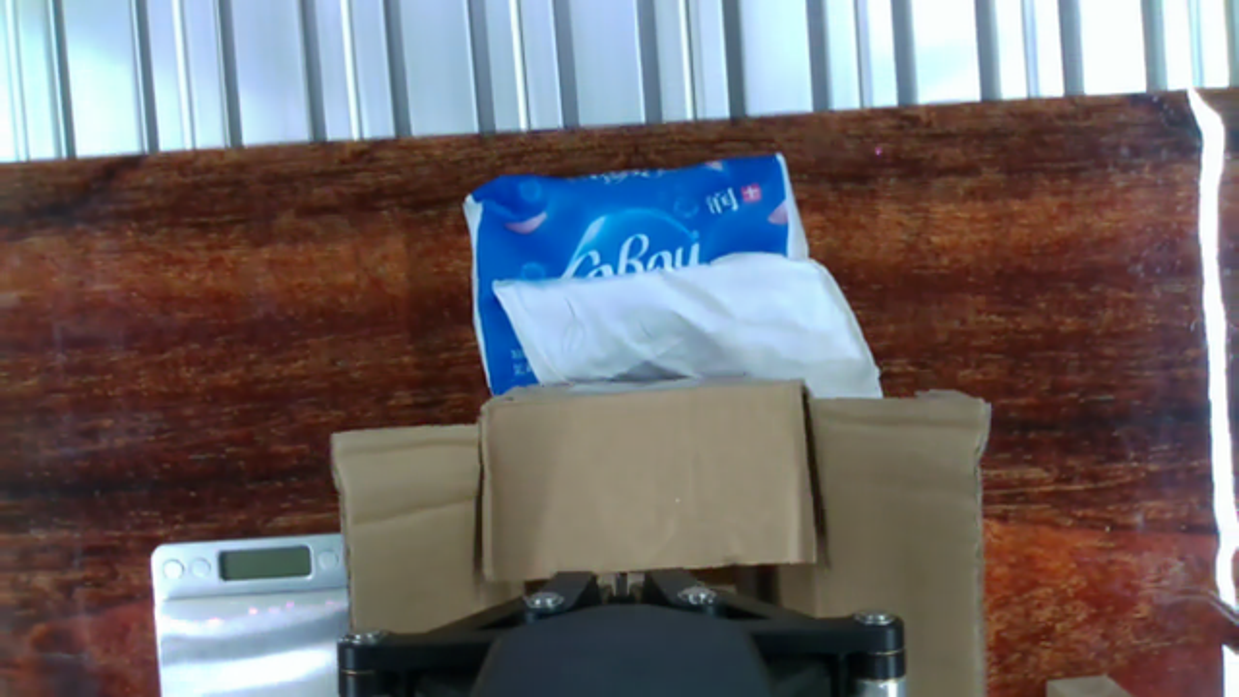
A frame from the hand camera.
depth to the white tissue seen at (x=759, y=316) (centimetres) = 36
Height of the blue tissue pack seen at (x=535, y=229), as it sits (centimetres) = 5
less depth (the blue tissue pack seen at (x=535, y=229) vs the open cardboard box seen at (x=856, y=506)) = open cardboard box
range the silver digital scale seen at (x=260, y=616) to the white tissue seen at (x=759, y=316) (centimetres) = 27
